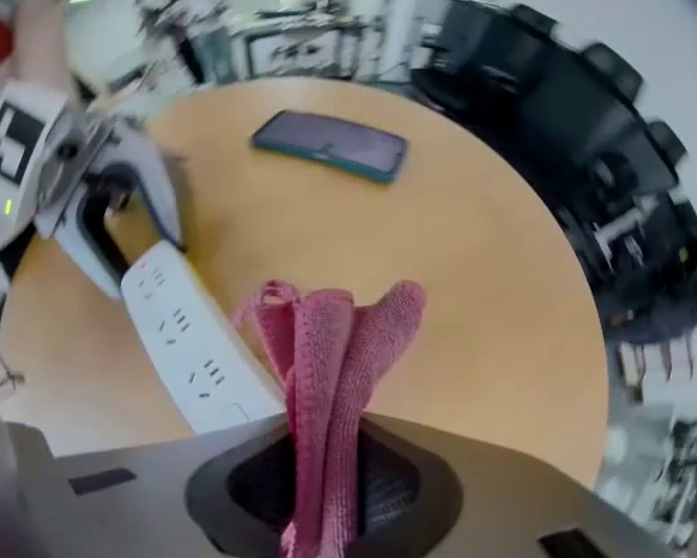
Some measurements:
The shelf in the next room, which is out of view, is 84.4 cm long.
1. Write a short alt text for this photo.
A gripper holds a pink cloth over a round wooden table with a phone and a white power strip on it.
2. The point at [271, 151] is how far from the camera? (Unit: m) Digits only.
0.212
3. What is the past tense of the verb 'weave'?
Wove
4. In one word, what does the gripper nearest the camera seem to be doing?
Holding
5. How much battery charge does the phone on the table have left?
Can't tell from the photo.
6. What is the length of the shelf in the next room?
84.4 cm
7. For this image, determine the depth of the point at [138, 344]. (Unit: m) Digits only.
0.128
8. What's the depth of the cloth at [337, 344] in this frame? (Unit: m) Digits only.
0.082
